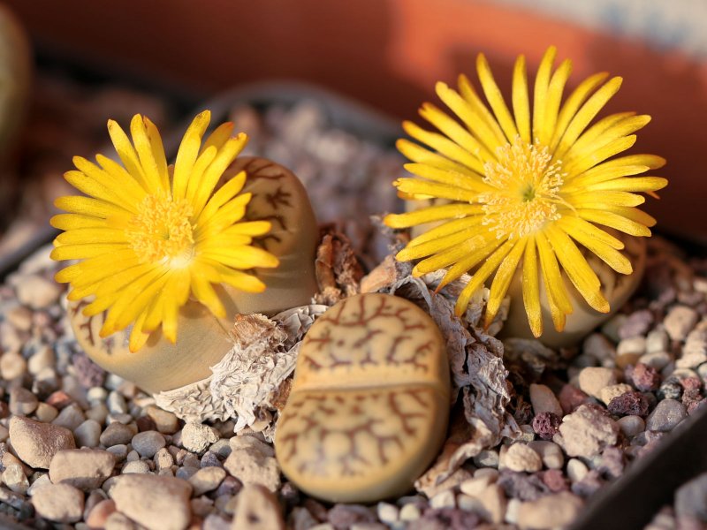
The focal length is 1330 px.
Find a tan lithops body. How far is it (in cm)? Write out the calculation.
Location: (196, 316)
Endpoints: (125, 378), (311, 207)
Span in pixels = √((311 − 125)² + (378 − 207)²) = 253 px
Physical span ≈ 2.9 cm
Distance from the camera = focal length × physical span ÷ span in pixels = 1330 × 2.9 ÷ 253 = 15.2 cm
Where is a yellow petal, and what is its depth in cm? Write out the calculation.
Location: (432, 215)
Endpoints: (383, 222), (482, 207)
Span in pixels = √((482 − 383)² + (222 − 207)²) = 100 px
Physical span ≈ 1.2 cm
Distance from the camera = focal length × physical span ÷ span in pixels = 1330 × 1.2 ÷ 100 = 16.0 cm
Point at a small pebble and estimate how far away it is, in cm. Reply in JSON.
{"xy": [38, 441], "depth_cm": 15.6}
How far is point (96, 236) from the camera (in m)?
0.153
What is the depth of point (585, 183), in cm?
15.5
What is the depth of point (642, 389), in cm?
16.0
